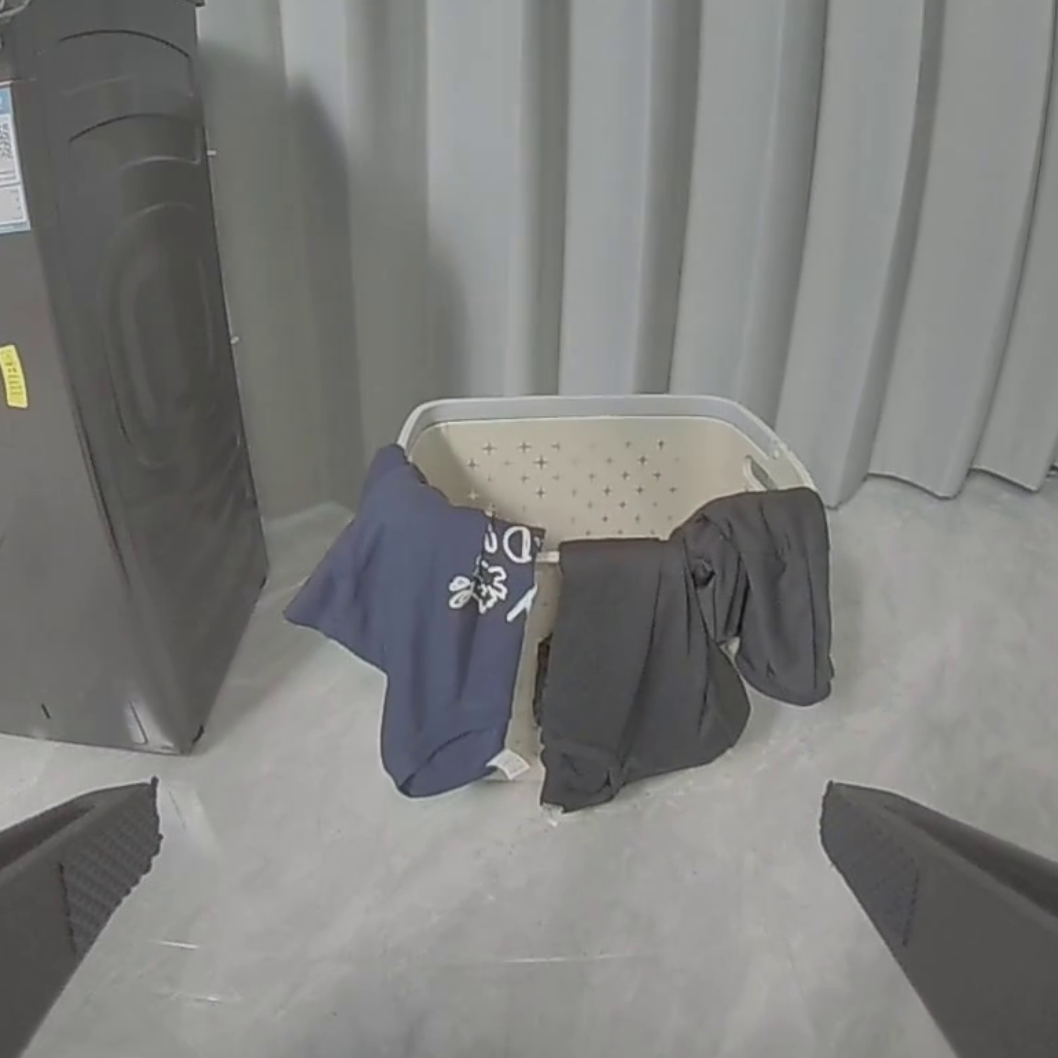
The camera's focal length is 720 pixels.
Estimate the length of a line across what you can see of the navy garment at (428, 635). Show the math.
Actual span ≈ 20.2 cm
Edge pixels: (315, 571), (514, 685)
Apparent span = √((514 - 315)² + (685 - 571)²) = 229 px
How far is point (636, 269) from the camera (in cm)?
102.0
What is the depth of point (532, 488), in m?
0.844
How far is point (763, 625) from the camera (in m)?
0.565
